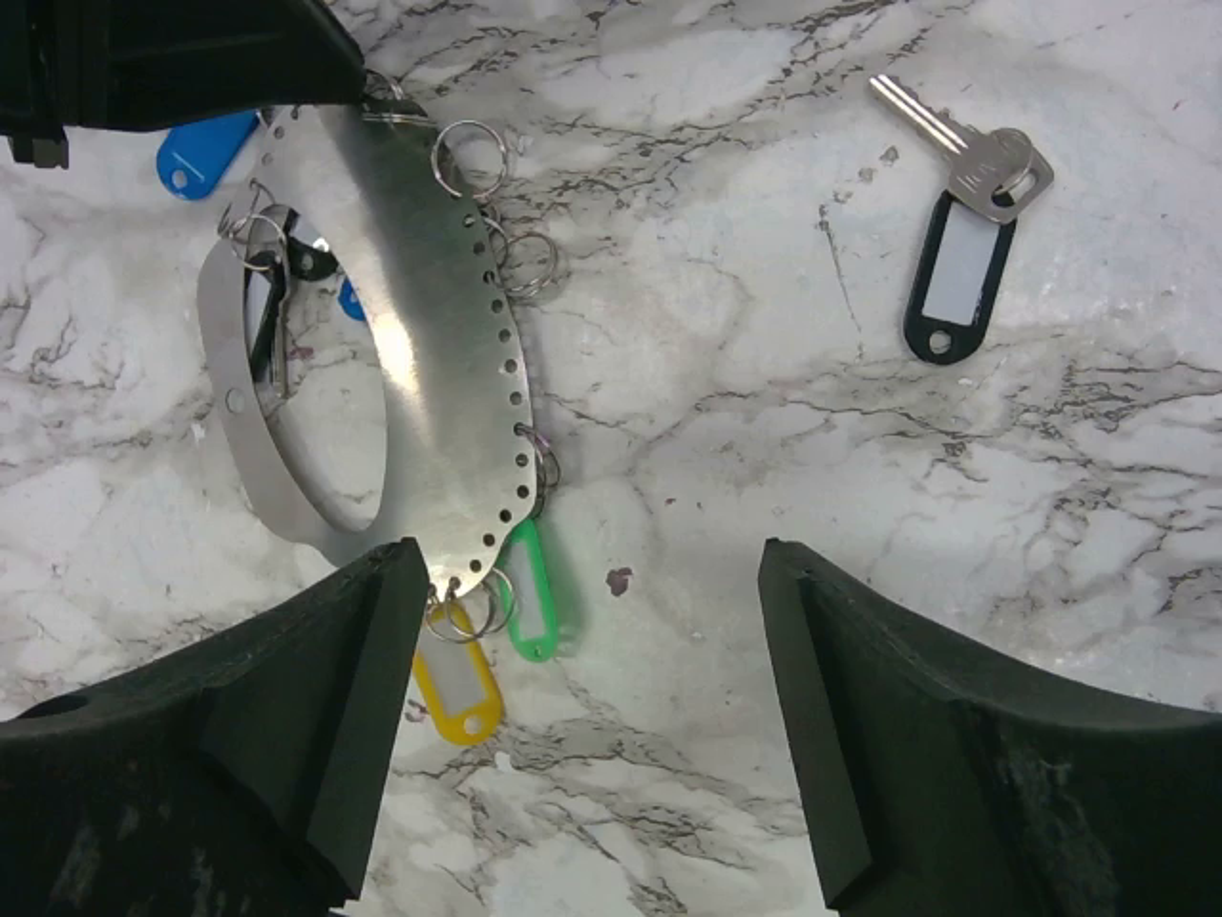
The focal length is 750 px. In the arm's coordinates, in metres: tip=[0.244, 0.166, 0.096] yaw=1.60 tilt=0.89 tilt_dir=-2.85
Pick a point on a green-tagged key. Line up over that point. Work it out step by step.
Green-tagged key: at (531, 625)
Going straight down, the gripper lands at: (682, 523)
Offset right in the picture ≈ -0.050 m
Offset up in the picture ≈ -0.033 m
Picture right, in the arm's axes = (cos(yaw), sin(yaw)) = (cos(1.60), sin(1.60)) = (-0.029, 1.000)
Picture up, in the arm's axes = (-sin(yaw), cos(yaw)) = (-1.000, -0.029)
Move = offset right · picture right + offset up · picture up = -0.050 · (-0.029, 1.000) + (-0.033) · (-1.000, -0.029) = (0.034, -0.049) m
Goal = tip + move = (0.244, 0.166) + (0.034, -0.049) = (0.278, 0.117) m
Length of the move = √(0.034² + (-0.049)²) = 0.060 m
Lined up already (within 0.02 m)? 0.060 ≥ 0.02, so no
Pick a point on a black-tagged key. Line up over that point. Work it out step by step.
Black-tagged key: at (965, 253)
Going straight down, the gripper lands at: (682, 523)
Offset right in the picture ≈ 0.079 m
Offset up in the picture ≈ 0.073 m
Picture right, in the arm's axes = (cos(yaw), sin(yaw)) = (cos(1.60), sin(1.60)) = (-0.029, 1.000)
Picture up, in the arm's axes = (-sin(yaw), cos(yaw)) = (-1.000, -0.029)
Move = offset right · picture right + offset up · picture up = 0.079 · (-0.029, 1.000) + 0.073 · (-1.000, -0.029) = (-0.075, 0.077) m
Goal = tip + move = (0.244, 0.166) + (-0.075, 0.077) = (0.169, 0.243) m
Length of the move = √((-0.075)² + 0.077²) = 0.107 m
Lined up already (within 0.02 m)? 0.107 ≥ 0.02, so no
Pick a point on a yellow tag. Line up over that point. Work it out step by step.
Yellow tag: at (455, 679)
Going straight down, the gripper lands at: (682, 523)
Offset right in the picture ≈ -0.079 m
Offset up in the picture ≈ -0.053 m
Picture right, in the arm's axes = (cos(yaw), sin(yaw)) = (cos(1.60), sin(1.60)) = (-0.029, 1.000)
Picture up, in the arm's axes = (-sin(yaw), cos(yaw)) = (-1.000, -0.029)
Move = offset right · picture right + offset up · picture up = -0.079 · (-0.029, 1.000) + (-0.053) · (-1.000, -0.029) = (0.055, -0.077) m
Goal = tip + move = (0.244, 0.166) + (0.055, -0.077) = (0.299, 0.089) m
Length of the move = √(0.055² + (-0.077)²) = 0.095 m
Lined up already (within 0.02 m)? 0.095 ≥ 0.02, so no
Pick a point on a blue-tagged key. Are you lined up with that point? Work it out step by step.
Blue-tagged key: at (197, 151)
Going straight down, the gripper lands at: (682, 523)
Offset right in the picture ≈ -0.167 m
Offset up in the picture ≈ 0.130 m
Picture right, in the arm's axes = (cos(yaw), sin(yaw)) = (cos(1.60), sin(1.60)) = (-0.029, 1.000)
Picture up, in the arm's axes = (-sin(yaw), cos(yaw)) = (-1.000, -0.029)
Move = offset right · picture right + offset up · picture up = -0.167 · (-0.029, 1.000) + 0.130 · (-1.000, -0.029) = (-0.125, -0.171) m
Goal = tip + move = (0.244, 0.166) + (-0.125, -0.171) = (0.119, -0.005) m
Length of the move = √((-0.125)² + (-0.171)²) = 0.212 m
Lined up (within 0.02 m)? 0.212 ≥ 0.02, so no
